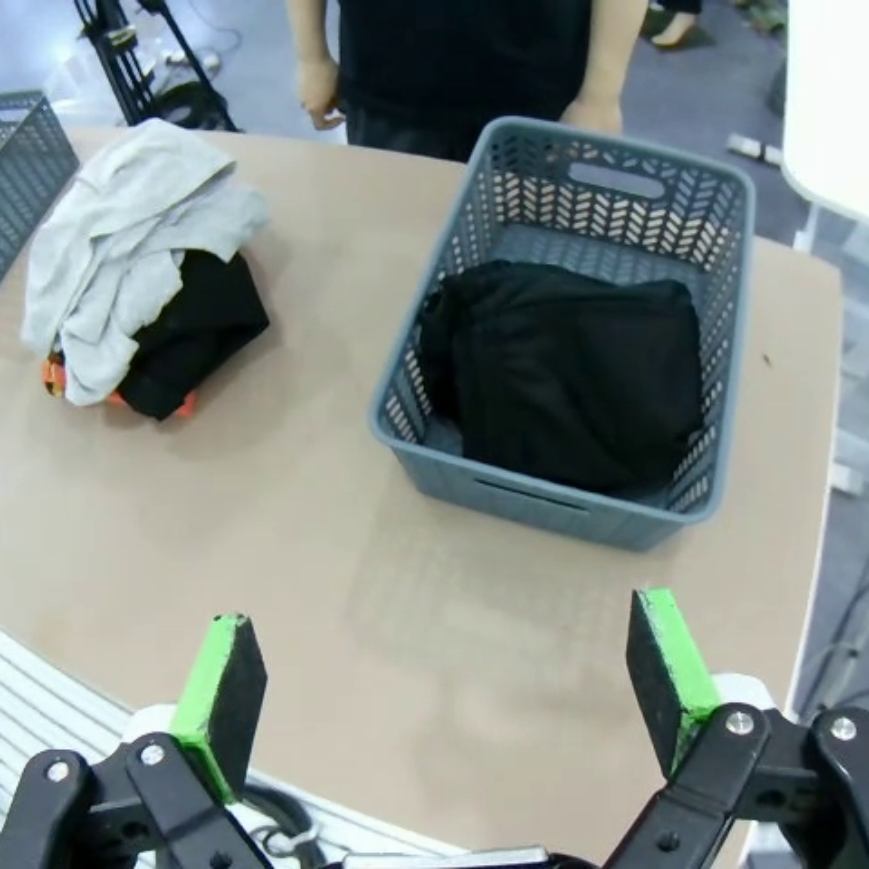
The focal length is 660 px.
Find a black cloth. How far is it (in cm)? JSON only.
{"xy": [565, 372], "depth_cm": 42.8}
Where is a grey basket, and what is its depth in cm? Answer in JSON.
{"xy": [601, 207], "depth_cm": 55.6}
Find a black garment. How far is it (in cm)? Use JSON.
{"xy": [424, 62], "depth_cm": 71.5}
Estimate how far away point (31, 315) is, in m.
0.485
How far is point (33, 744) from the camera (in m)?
0.575
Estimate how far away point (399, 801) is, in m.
0.431
